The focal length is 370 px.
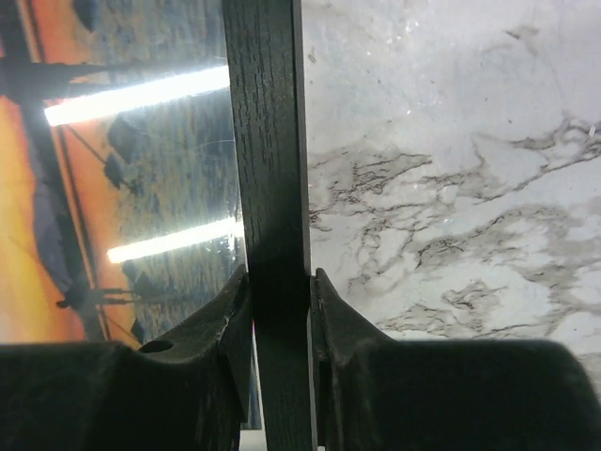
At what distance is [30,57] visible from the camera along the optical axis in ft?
0.56

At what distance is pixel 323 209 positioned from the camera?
0.20 m

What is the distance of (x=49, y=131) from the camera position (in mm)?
183

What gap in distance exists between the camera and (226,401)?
0.08 m

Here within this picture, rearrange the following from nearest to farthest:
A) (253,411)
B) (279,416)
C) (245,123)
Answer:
(245,123)
(279,416)
(253,411)

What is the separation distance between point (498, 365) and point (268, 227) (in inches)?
3.83

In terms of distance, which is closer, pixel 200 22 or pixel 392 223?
pixel 200 22

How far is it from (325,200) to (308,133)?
3.5 centimetres

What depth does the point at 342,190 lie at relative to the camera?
192 millimetres

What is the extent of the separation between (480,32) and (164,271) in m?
0.20

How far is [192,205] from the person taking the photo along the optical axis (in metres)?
0.20

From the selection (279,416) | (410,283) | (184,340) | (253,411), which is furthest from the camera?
(253,411)

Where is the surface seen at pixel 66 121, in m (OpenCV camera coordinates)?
(-0.118, -0.053, 0.182)

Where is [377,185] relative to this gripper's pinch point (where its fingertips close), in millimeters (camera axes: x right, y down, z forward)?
(44, -42, 42)

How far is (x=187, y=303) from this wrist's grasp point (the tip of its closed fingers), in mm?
94

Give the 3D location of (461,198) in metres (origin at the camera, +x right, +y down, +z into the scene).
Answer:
(0.083, -0.016, 0.193)

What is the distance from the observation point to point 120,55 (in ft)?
0.56

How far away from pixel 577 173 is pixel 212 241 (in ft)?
0.64

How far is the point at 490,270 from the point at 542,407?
0.20 meters

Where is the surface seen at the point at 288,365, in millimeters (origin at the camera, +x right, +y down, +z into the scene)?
(-6, 52, 141)

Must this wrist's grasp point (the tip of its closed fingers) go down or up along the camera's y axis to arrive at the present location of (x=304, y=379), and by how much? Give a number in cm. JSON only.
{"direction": "down", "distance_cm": 3.9}

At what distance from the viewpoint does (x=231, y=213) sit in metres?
0.20

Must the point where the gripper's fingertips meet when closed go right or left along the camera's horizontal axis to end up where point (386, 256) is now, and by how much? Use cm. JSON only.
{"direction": "right", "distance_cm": 5.2}

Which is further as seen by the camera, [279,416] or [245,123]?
[279,416]

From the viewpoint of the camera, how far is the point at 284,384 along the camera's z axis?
0.14 m

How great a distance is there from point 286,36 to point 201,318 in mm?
80

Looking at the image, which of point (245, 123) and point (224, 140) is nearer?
point (245, 123)
